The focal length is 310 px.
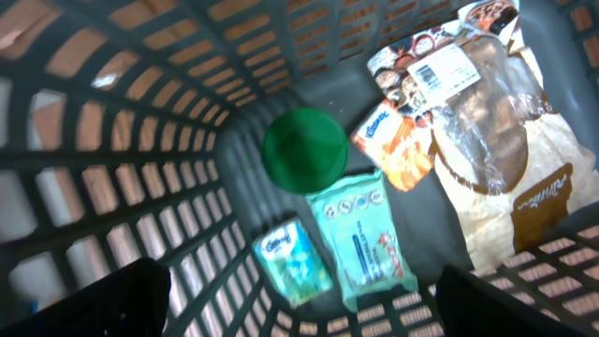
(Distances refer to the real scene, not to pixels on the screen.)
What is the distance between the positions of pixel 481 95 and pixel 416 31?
0.08 metres

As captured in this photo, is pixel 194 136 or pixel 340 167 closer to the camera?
pixel 340 167

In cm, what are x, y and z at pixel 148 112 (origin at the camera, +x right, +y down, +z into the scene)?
(-9.7, -3.6, 19.3)

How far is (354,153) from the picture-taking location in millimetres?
306

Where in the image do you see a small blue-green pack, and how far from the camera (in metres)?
(292, 259), 0.289 metres

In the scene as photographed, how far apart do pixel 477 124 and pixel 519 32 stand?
98mm

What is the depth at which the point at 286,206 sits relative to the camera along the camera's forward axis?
12.43 inches

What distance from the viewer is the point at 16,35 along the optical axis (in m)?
0.11

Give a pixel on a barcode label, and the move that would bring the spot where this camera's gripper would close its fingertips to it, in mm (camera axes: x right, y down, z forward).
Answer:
(442, 67), offset (120, -119, 159)

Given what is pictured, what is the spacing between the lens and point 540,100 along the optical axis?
0.27 metres

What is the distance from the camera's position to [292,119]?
0.22 meters

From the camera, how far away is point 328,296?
1.016ft

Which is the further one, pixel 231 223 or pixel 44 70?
pixel 231 223

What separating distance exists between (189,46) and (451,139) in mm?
219

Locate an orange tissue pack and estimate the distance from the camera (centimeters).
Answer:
(392, 144), 27.3 centimeters

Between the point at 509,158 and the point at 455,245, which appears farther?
the point at 455,245

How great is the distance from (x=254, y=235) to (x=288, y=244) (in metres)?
0.04

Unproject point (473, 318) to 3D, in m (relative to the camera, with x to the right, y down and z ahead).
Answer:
(0.044, 0.038, 0.077)

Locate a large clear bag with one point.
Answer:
(496,140)

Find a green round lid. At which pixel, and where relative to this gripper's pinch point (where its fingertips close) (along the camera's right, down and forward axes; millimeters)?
(304,151), offset (4, -47, 130)

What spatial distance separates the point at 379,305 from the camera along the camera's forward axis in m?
0.29

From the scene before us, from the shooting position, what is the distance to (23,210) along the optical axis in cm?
11.9

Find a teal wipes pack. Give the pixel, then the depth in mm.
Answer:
[360,235], 286 mm
